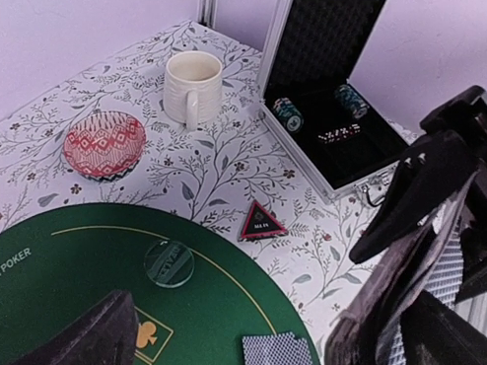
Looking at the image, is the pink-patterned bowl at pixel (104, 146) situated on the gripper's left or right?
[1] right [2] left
2
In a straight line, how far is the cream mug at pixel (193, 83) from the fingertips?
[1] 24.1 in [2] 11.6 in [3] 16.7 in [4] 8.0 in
3
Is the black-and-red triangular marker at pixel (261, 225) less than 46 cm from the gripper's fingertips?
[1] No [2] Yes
2
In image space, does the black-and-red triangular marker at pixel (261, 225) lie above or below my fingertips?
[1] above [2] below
1
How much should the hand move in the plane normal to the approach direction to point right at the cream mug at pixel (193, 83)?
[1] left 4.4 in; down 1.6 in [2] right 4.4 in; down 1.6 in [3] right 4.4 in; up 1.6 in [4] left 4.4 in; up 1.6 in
1
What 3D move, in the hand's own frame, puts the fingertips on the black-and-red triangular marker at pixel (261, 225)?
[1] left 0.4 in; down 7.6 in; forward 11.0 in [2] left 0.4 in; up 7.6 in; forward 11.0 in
1
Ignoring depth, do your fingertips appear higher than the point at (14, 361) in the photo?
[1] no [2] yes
2
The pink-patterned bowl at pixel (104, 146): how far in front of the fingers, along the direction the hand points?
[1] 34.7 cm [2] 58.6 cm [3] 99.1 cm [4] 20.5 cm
1
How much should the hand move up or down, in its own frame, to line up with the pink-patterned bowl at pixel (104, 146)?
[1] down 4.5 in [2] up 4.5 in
1
